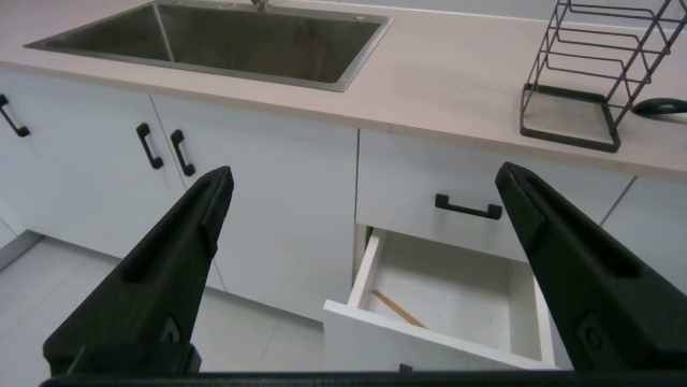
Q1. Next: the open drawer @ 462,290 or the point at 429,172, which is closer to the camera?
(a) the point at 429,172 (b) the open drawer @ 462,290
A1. (a) the point at 429,172

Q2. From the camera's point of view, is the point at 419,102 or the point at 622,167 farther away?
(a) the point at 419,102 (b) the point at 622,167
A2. (a) the point at 419,102

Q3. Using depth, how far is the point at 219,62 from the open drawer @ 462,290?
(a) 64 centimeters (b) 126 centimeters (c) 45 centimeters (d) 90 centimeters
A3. (d) 90 centimeters

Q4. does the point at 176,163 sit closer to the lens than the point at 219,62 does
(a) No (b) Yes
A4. (b) Yes

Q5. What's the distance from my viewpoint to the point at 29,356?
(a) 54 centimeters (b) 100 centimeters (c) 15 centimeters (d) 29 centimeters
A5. (b) 100 centimeters

